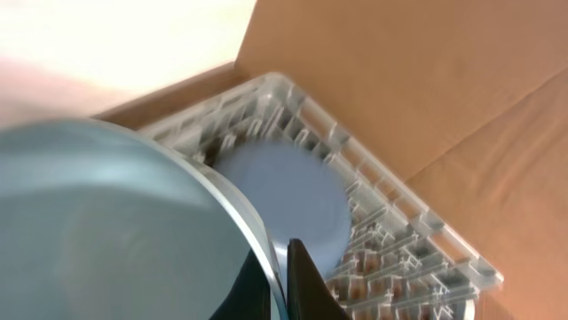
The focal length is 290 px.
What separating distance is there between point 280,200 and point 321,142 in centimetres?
17.5

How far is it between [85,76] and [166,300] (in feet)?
1.147

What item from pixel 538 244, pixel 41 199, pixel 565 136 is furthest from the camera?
pixel 538 244

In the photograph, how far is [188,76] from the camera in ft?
1.723

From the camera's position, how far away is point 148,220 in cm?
12.8

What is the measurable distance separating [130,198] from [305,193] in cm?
24.8

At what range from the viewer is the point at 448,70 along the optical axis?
0.387 meters

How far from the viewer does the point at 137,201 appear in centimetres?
12.8

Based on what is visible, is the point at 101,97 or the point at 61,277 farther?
the point at 101,97

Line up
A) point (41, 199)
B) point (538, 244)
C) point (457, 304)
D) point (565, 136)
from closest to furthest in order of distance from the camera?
point (41, 199), point (565, 136), point (457, 304), point (538, 244)

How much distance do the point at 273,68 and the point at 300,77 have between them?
6.2 cm

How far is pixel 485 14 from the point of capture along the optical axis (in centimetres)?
33.6

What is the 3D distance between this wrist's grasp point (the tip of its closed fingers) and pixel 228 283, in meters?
0.032

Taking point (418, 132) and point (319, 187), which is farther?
point (418, 132)

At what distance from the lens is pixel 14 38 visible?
0.274 m

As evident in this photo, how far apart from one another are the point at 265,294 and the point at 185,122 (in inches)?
12.86

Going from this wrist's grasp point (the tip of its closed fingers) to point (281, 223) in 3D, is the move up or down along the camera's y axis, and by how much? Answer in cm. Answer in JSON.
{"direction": "down", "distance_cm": 3.8}

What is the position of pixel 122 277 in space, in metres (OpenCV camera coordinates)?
(-0.072, 0.054, 0.128)

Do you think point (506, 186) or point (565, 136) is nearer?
point (565, 136)

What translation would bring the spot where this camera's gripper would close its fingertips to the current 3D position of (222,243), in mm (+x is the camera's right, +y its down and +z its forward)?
(-23, -1, 20)

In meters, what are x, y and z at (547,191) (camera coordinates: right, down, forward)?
(0.364, 0.045, 0.391)

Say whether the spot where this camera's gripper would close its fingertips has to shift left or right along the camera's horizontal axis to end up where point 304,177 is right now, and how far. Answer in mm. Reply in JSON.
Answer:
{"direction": "right", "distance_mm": 30}

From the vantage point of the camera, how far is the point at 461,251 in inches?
16.79

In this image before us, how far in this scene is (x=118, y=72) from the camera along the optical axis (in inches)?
15.55

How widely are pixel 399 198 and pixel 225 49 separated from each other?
413mm

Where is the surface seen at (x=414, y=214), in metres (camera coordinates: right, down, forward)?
(0.206, 0.087, 0.443)

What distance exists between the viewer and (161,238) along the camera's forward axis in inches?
4.97
